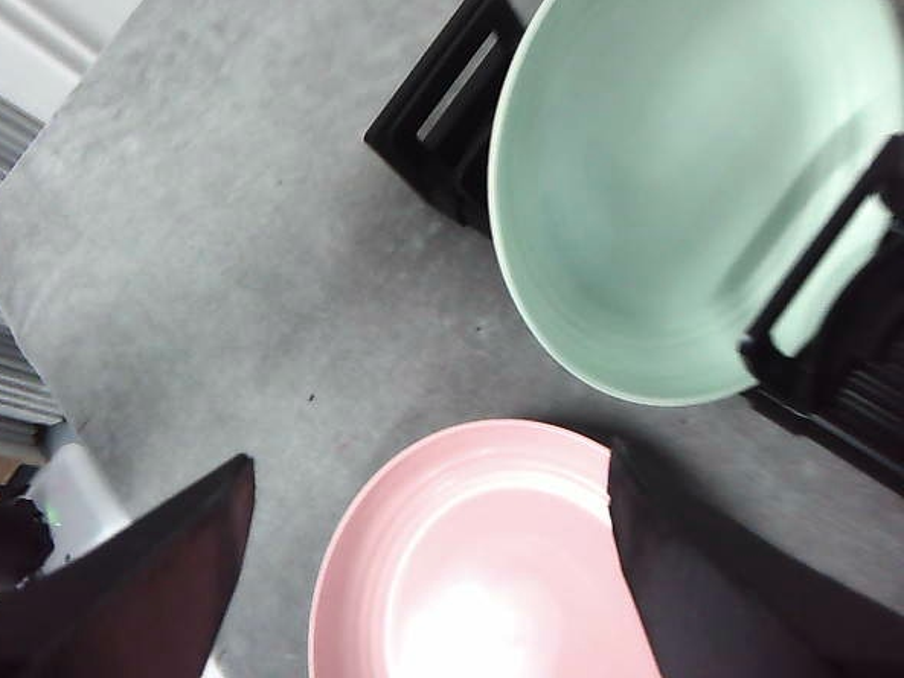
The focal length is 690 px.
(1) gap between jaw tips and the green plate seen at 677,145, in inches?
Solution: 8.9 in
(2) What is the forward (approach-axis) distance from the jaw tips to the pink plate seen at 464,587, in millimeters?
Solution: 174 mm
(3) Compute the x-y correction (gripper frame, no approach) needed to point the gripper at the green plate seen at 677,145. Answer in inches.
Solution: right by 4.2 in, up by 1.2 in
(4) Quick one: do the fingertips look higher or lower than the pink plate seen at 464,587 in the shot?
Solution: higher
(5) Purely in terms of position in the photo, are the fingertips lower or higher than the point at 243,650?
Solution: higher
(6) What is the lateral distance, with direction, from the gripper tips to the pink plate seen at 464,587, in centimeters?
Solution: right by 1.8 cm
